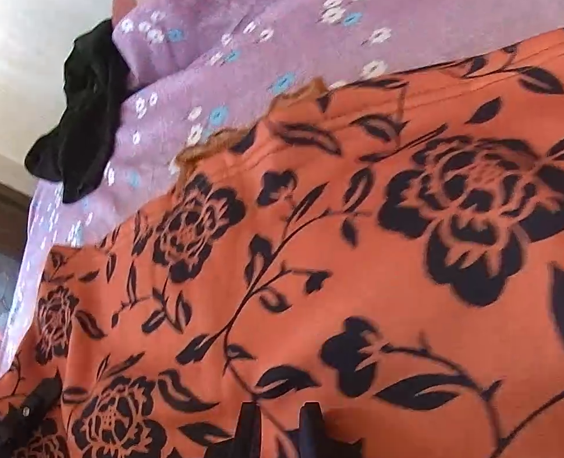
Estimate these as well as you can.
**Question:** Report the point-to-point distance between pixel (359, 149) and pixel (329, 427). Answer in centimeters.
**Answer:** roughly 11.5cm

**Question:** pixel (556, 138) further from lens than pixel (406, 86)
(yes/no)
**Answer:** no

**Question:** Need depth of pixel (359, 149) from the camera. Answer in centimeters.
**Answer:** roughly 15.6cm

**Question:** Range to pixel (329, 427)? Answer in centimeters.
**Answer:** roughly 10.2cm

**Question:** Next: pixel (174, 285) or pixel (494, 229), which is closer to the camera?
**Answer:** pixel (494, 229)

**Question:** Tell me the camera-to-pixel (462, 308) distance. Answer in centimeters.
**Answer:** roughly 9.8cm

